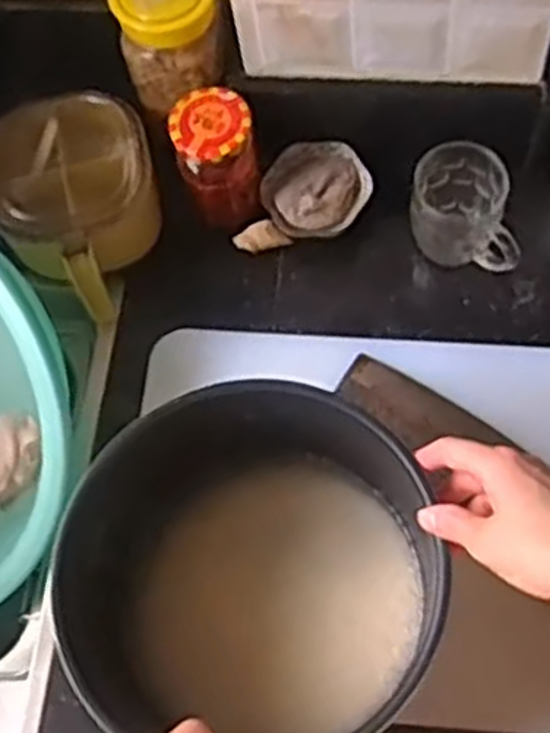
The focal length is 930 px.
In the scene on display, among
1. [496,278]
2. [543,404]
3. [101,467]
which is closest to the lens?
[101,467]

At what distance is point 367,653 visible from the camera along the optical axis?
25.39 inches

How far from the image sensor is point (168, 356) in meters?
0.79

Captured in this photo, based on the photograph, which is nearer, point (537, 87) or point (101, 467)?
point (101, 467)

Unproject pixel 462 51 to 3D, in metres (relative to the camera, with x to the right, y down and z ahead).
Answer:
(0.147, -0.246, 0.721)

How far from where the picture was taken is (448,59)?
2.395 feet

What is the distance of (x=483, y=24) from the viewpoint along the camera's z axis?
0.70m

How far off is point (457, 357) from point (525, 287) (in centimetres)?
10.0

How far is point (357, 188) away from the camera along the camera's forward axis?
806 millimetres

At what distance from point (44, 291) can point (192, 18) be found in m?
0.27

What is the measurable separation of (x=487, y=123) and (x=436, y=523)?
1.494 ft

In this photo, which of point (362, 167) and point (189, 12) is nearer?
point (189, 12)

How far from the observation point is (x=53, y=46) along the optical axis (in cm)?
102.7

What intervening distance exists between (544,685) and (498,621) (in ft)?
0.18

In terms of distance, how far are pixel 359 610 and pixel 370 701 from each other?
64 millimetres

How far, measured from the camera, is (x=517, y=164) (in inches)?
33.29

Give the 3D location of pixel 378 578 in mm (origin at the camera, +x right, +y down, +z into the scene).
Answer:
(75, 153, 668)

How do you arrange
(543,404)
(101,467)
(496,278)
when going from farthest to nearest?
(496,278) > (543,404) > (101,467)

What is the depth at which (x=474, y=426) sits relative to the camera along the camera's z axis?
0.73m

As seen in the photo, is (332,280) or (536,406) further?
(332,280)

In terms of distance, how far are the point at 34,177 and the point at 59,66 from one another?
25.2 centimetres

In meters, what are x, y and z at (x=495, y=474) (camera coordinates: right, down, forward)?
(0.121, 0.060, 0.505)

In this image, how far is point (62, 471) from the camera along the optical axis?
0.69 m
